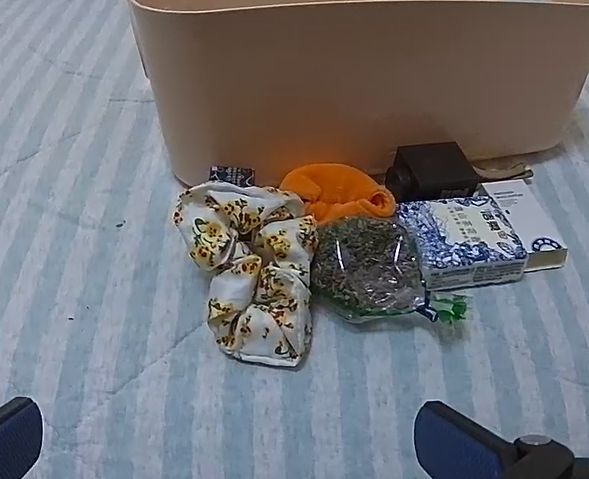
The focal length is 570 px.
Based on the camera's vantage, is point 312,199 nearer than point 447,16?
No

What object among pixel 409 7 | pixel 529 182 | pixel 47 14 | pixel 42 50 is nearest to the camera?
pixel 409 7

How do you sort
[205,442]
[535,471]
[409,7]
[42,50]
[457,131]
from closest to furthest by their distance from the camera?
1. [535,471]
2. [205,442]
3. [409,7]
4. [457,131]
5. [42,50]

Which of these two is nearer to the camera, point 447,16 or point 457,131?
point 447,16

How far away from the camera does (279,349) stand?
239 millimetres

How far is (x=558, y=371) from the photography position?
0.824 ft

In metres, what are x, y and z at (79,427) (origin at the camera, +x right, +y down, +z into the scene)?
(-0.088, 0.078, 0.214)

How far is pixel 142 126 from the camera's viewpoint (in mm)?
363

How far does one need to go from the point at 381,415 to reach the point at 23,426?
0.155 meters

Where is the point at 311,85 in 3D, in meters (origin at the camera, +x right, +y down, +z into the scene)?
(0.009, -0.075, 0.271)

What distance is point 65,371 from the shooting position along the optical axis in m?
0.230

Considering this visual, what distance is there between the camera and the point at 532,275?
290mm

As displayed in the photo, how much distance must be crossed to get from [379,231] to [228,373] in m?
0.095

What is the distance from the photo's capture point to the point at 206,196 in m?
0.244

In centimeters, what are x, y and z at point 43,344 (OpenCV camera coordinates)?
(-11.4, 4.7, 23.9)

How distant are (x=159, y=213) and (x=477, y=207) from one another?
17.2 centimetres

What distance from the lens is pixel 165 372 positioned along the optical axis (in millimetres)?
236

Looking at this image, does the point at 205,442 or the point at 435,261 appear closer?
the point at 205,442

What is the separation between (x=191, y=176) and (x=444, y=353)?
16.3 cm

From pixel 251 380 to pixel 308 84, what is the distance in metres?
0.142

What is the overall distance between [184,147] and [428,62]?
13.5 cm

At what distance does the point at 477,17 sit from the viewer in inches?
10.31

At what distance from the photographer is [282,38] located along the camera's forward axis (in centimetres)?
24.8
